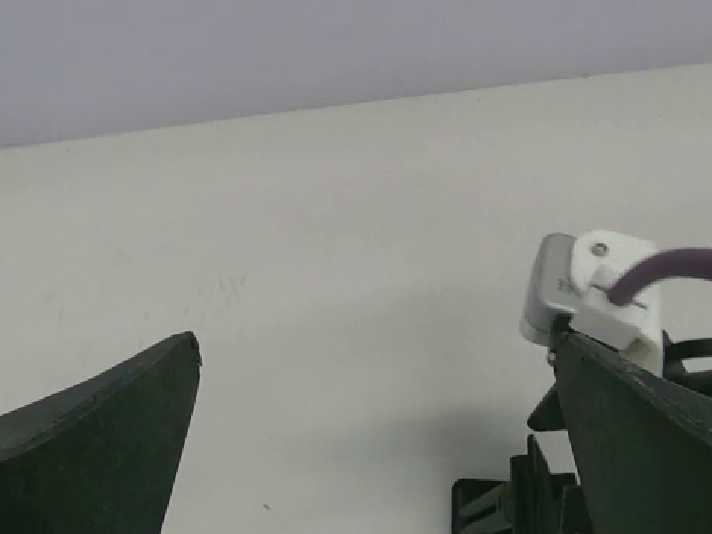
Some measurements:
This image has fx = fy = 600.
Tell me the distance between the camera and the surface at (x=2, y=404). A rough figure will do.

50 centimetres

Please give distance of the surface at (x=594, y=478) from the surface at (x=61, y=370). A rough figure will do.

50 centimetres

Could you estimate how far the surface at (x=223, y=26) is from the camera? A rough figure will do.

59 centimetres

Of the surface at (x=705, y=401) and the surface at (x=61, y=370), which sits deeper in the scene?

the surface at (x=61, y=370)

Estimate the distance from the camera to the surface at (x=345, y=468). A rough figure will do.

46 centimetres

The surface at (x=594, y=478) is less than 20 centimetres from camera, true? (Y/N)

Y

How far does the camera sit from the surface at (x=433, y=420)? A rough figure will do.

47 centimetres

